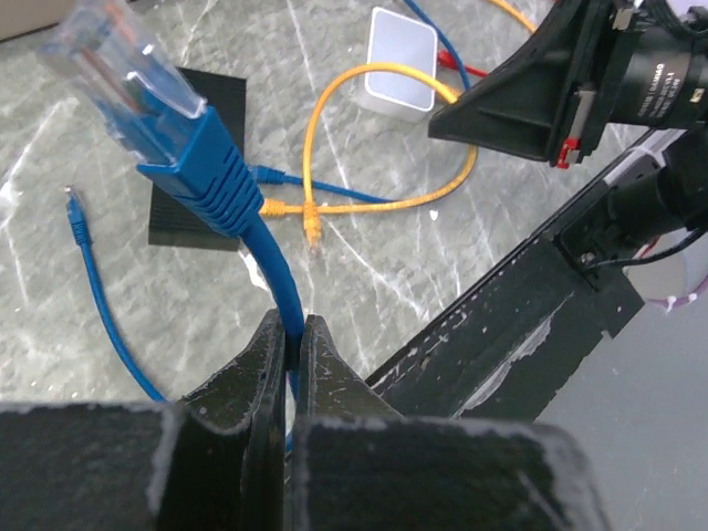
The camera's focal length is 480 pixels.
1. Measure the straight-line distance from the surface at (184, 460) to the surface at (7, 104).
16.0 inches
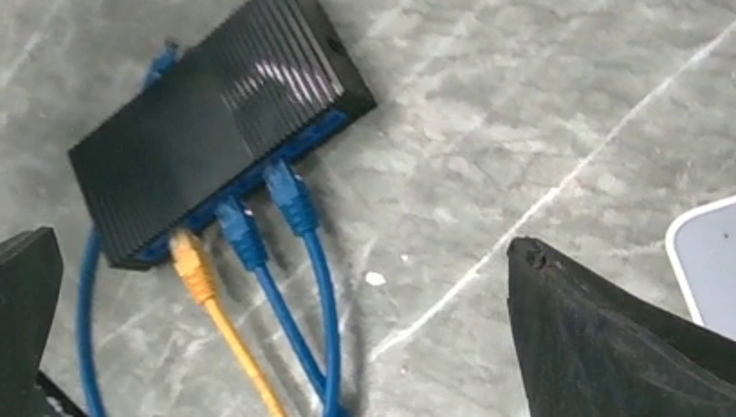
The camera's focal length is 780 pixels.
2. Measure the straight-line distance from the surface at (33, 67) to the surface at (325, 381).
10.4 inches
